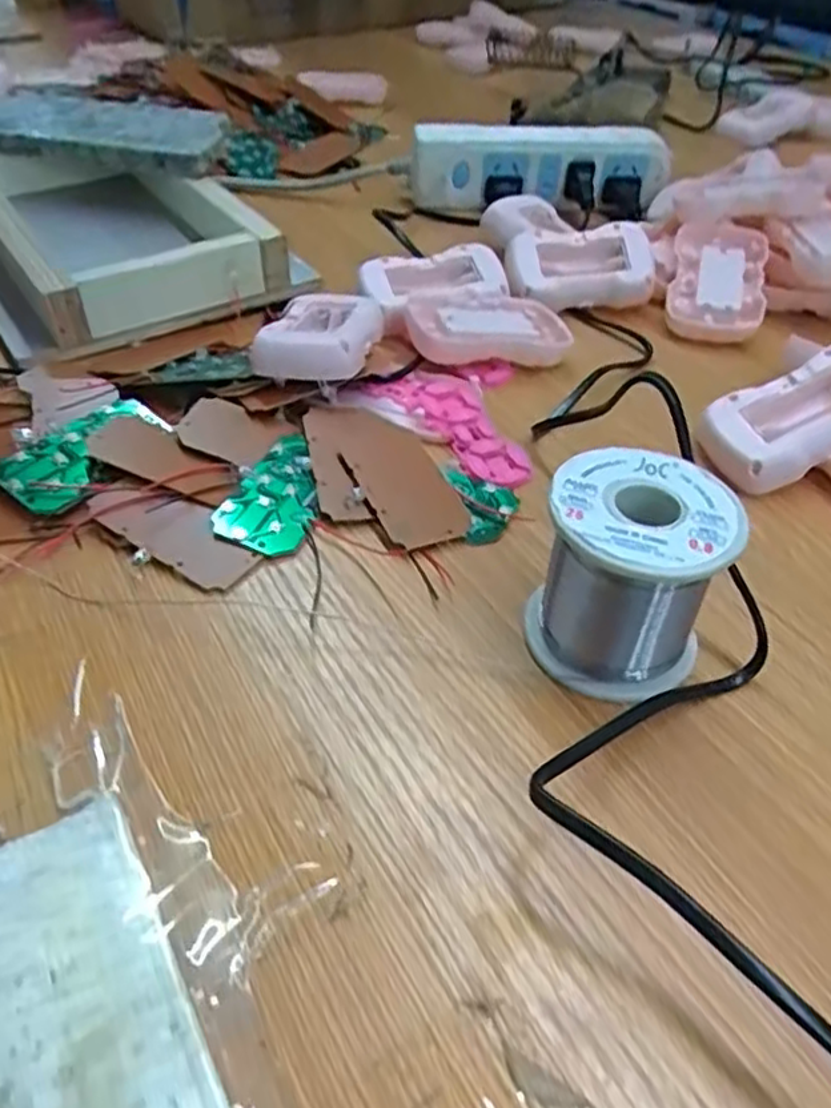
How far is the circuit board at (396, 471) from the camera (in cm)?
36.5
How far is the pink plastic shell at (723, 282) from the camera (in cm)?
49.1
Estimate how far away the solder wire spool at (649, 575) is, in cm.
28.3
